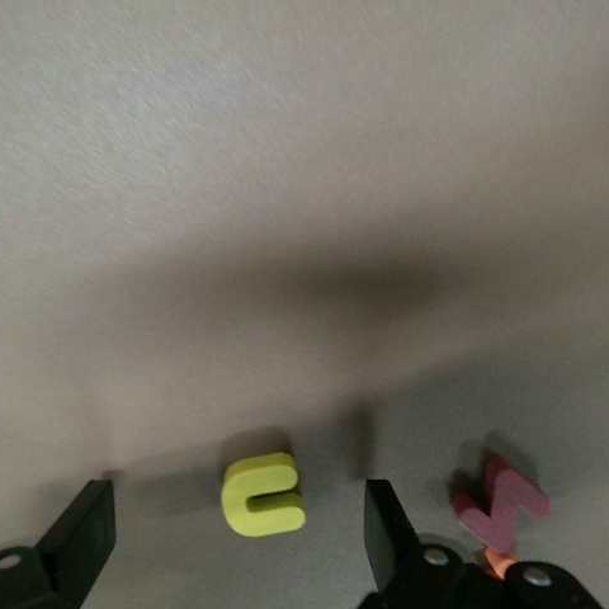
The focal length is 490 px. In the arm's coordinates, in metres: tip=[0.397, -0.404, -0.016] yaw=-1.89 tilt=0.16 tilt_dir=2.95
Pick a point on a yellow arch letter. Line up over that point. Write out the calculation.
Yellow arch letter: at (263, 494)
Spot straight below the gripper: (239, 495)
Offset right in the image ≈ 0.008 m
Offset up in the image ≈ 0.006 m
Image right, in the arm's axes = (cos(yaw), sin(yaw)) = (cos(-1.89), sin(-1.89)) = (-0.314, -0.949)
Image up, in the arm's axes = (-sin(yaw), cos(yaw)) = (0.949, -0.314)
Move = offset right · image right + offset up · image up = 0.008 · (-0.314, -0.949) + 0.006 · (0.949, -0.314) = (0.003, -0.009) m
New position = tip + move = (0.397, -0.404) + (0.003, -0.009) = (0.400, -0.413) m
Distance to move = √(0.003² + (-0.009)²) = 0.009 m
Lined up before moving (within 0.02 m)? 0.009 < 0.02, so yes
